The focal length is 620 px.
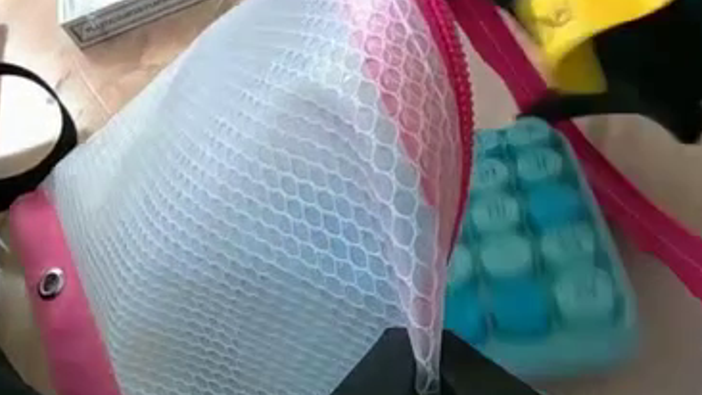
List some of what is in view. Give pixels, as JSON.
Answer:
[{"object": "pouch", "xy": [269, 265]}]

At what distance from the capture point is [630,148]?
255mm

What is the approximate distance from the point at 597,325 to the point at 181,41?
0.27 metres

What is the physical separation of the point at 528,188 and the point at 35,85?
287 mm

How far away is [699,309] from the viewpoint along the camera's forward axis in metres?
0.21

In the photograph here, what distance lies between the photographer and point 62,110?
0.34m

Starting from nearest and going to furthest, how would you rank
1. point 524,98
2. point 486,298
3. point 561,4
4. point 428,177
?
point 428,177, point 561,4, point 486,298, point 524,98

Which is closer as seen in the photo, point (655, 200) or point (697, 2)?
point (697, 2)

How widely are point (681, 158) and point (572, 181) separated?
5.9 cm

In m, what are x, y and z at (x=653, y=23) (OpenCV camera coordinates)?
(0.063, -0.036, 0.131)

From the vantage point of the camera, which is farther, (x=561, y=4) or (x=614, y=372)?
(x=614, y=372)

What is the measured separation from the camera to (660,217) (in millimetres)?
234

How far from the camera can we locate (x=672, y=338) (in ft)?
0.69

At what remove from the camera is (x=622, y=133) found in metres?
0.26

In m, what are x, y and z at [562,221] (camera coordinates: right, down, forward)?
(0.073, 0.008, 0.212)

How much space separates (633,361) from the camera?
21.0cm

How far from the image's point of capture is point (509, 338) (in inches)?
7.80

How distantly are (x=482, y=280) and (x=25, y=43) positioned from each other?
0.32 metres
